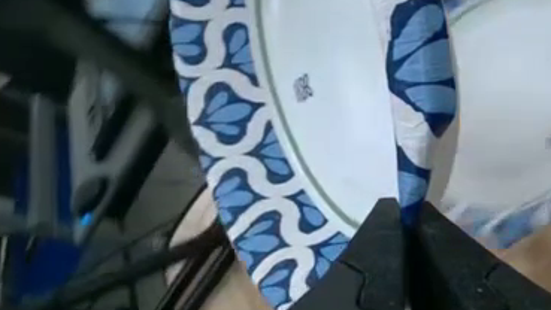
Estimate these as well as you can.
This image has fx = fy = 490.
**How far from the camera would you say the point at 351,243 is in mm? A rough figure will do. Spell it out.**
eighty-two millimetres

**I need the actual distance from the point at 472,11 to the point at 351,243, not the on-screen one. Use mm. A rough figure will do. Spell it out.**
two hundred thirty-one millimetres

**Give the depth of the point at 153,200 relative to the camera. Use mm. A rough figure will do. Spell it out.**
one thousand millimetres

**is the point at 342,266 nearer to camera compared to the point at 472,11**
yes

